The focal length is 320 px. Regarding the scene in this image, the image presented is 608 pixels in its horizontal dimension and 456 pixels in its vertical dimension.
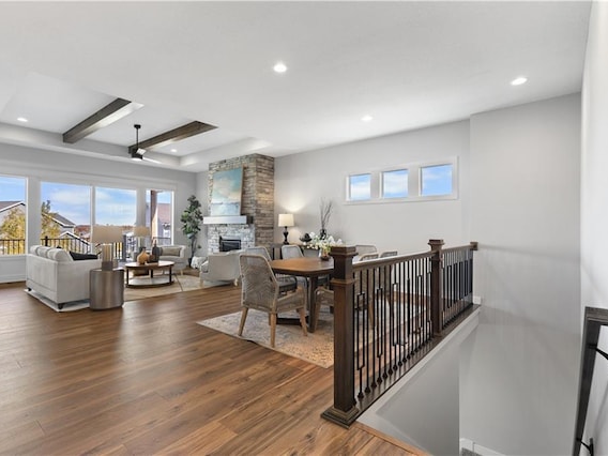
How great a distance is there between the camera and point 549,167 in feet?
13.4

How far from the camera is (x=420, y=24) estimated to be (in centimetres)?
254

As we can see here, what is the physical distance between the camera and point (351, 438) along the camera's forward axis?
72.8 inches

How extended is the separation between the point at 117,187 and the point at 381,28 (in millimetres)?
7729

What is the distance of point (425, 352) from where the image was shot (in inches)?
117

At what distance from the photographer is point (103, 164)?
25.2 ft

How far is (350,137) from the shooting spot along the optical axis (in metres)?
5.85

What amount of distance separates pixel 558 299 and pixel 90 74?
19.3 feet

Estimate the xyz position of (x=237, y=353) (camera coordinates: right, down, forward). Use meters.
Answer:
(-0.64, 1.19, 3.01)

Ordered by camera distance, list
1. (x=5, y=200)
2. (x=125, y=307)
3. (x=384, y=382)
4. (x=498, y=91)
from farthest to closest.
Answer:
(x=5, y=200), (x=125, y=307), (x=498, y=91), (x=384, y=382)

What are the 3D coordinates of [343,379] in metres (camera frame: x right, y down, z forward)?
(0.24, 0.96, 2.04)

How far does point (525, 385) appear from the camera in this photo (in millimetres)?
4171

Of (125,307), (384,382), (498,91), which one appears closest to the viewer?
(384,382)

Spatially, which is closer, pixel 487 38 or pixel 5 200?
pixel 487 38

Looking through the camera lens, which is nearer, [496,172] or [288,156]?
[496,172]

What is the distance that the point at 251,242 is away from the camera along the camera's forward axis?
7396mm

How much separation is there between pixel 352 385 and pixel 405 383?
751mm

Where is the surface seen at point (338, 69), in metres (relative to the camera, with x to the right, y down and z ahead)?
(0.34, -1.60, 3.24)

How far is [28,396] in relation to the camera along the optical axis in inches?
84.2

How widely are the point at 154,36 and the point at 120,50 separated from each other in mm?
453

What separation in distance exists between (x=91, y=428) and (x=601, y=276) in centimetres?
320

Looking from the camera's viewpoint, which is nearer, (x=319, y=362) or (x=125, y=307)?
(x=319, y=362)

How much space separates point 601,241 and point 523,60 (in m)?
2.04
